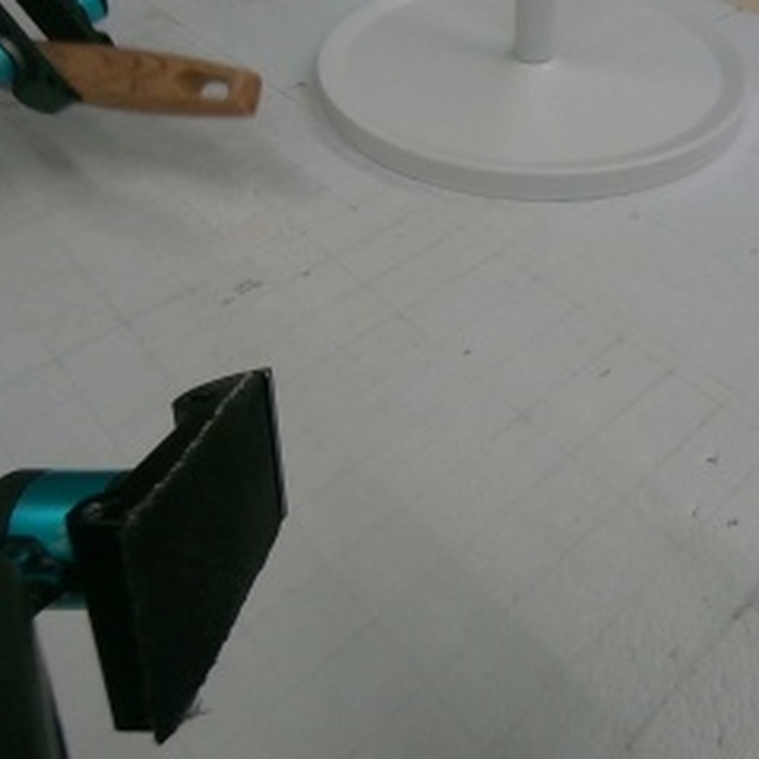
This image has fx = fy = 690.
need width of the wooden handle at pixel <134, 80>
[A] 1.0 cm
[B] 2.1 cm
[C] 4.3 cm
B
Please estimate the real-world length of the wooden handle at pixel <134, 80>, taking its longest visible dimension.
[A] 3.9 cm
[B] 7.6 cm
B
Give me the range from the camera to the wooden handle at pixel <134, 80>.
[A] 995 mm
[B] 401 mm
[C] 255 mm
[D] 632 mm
C
